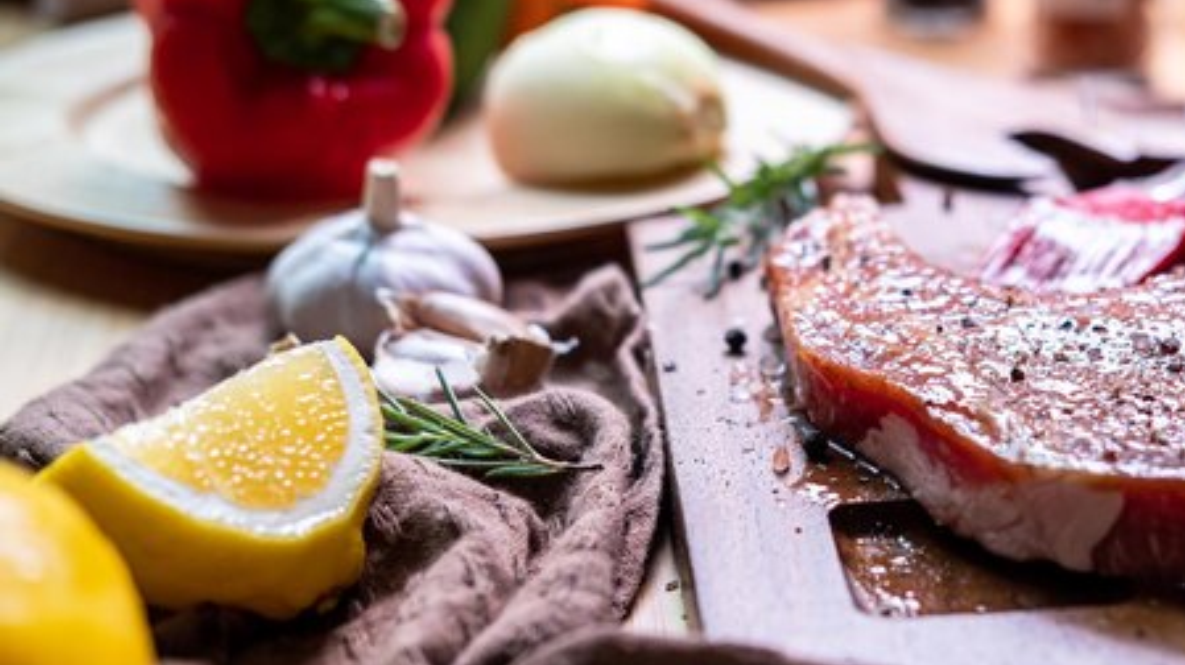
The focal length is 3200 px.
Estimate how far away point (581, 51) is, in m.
0.919
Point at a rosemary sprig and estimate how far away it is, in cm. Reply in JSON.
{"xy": [750, 212], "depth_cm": 88.4}
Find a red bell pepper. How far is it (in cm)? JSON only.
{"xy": [294, 30], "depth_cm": 93.0}
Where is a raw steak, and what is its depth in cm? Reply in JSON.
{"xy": [1128, 420], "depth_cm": 70.7}
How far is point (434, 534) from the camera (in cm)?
71.5
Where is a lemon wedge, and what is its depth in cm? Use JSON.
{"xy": [244, 484], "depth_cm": 67.9}
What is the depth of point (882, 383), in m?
0.727
